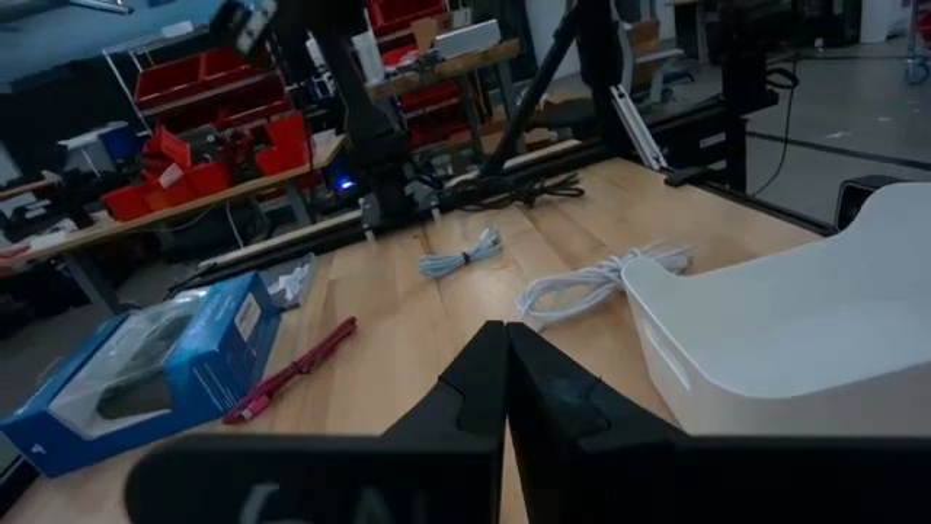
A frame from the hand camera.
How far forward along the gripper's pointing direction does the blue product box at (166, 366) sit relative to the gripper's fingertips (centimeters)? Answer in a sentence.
Counting only the direction the gripper points, the blue product box at (166, 366) is ahead of the jaw tips by 24.5 cm.

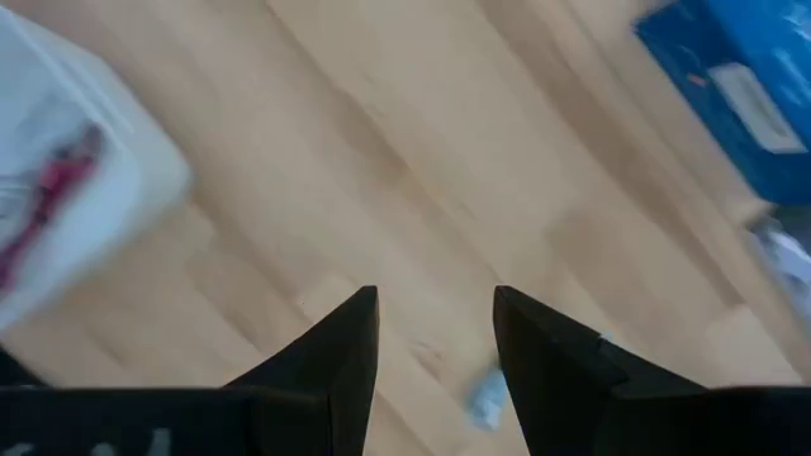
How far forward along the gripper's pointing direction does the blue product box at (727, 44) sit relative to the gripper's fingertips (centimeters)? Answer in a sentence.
Counting only the direction the gripper points, the blue product box at (727, 44) is ahead of the jaw tips by 17.7 cm.

